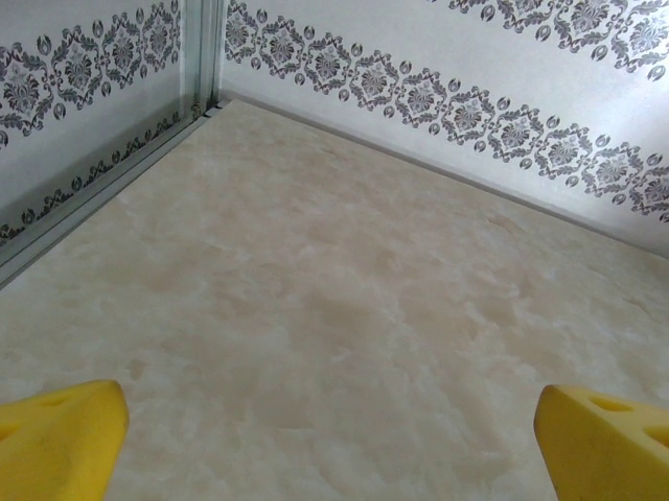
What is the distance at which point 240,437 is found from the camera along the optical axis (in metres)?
0.242

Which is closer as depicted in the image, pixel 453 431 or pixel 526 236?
pixel 453 431

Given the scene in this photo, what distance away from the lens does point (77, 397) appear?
0.080 m

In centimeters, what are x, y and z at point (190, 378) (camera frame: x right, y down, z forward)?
(-8.7, 7.9, 26.0)

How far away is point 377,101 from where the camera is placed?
50.3cm

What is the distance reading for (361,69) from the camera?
0.484m

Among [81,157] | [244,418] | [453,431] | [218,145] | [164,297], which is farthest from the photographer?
[218,145]

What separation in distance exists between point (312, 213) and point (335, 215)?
2.4 centimetres

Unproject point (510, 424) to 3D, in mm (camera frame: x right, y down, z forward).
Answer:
(131, 122, 291)

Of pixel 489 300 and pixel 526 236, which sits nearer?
pixel 489 300

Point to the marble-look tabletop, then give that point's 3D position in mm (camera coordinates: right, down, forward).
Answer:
(335, 313), at (6, 47, 324)

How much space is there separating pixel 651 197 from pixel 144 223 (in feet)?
1.816

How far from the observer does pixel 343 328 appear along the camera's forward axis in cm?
31.6

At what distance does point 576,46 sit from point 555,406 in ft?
1.473

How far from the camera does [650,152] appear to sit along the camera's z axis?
0.450m

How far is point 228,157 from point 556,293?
364mm

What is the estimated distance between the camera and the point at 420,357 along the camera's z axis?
313 mm

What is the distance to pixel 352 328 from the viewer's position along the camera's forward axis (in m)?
0.318
